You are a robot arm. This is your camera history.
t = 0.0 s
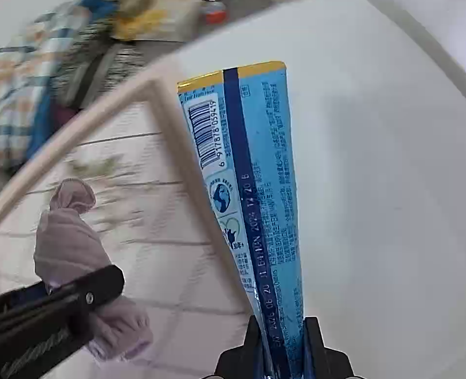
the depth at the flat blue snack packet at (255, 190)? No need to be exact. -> The depth is 9 cm.
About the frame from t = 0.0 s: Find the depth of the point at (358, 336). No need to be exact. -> About 20 cm.
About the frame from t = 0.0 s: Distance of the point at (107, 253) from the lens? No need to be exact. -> The point at (107, 253) sits about 28 cm away.
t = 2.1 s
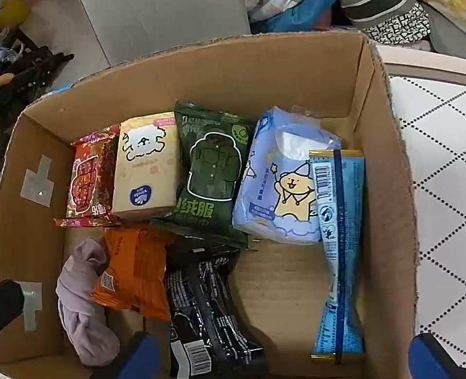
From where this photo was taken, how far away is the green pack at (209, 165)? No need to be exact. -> Close to 24 cm.
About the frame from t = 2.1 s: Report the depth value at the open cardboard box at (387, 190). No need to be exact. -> It's about 17 cm away.
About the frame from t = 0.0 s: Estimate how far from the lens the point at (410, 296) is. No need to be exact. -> Its depth is about 20 cm.
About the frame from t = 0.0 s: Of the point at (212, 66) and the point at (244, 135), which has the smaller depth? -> The point at (244, 135) is closer to the camera.
